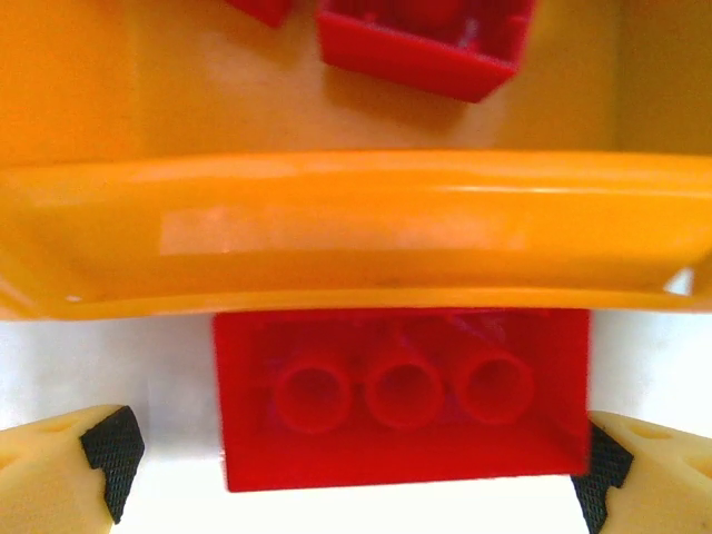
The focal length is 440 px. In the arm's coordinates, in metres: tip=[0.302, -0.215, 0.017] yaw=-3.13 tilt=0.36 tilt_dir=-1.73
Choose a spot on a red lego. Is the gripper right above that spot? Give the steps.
Red lego: at (399, 393)
Going straight down, the gripper lands at: (352, 430)
Gap right in the picture ≈ 0.008 m
Gap up in the picture ≈ 0.013 m
Picture right, in the arm's axes = (cos(yaw), sin(yaw)) = (cos(-3.13), sin(-3.13)) = (-1.000, -0.012)
Picture up, in the arm's axes = (-sin(yaw), cos(yaw)) = (0.012, -1.000)
Move = gap right × picture right + gap up × picture up = 0.008 × (-1.000, -0.012) + 0.013 × (0.012, -1.000) = (-0.008, -0.013) m
Goal = tip + move = (0.302, -0.215) + (-0.008, -0.013) = (0.294, -0.228) m
Distance to move = √((-0.008)² + (-0.013)²) = 0.015 m
Lined up (within 0.02 m)? 0.015 < 0.02, so yes
